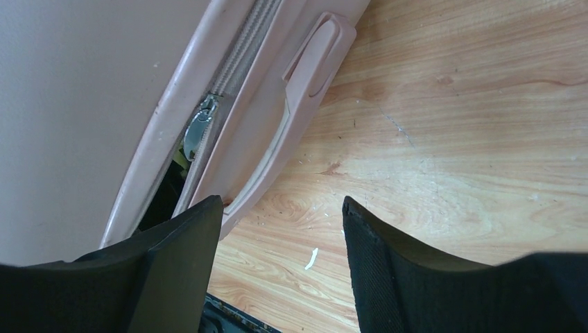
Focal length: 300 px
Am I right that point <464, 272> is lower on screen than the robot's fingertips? Yes
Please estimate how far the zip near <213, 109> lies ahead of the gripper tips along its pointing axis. 4.1 centimeters
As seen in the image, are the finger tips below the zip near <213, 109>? Yes
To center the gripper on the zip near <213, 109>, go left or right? Left
